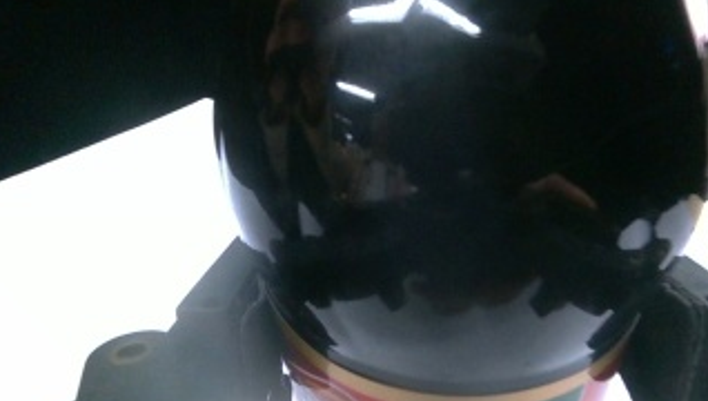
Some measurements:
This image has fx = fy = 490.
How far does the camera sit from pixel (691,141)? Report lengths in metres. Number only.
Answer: 0.049
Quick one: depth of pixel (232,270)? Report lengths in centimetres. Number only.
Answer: 8.2
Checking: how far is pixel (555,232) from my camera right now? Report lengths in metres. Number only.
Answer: 0.049
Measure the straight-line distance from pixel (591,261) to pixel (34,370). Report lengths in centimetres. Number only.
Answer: 25.8
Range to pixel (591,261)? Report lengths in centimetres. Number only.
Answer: 5.2
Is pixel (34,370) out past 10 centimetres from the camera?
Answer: yes
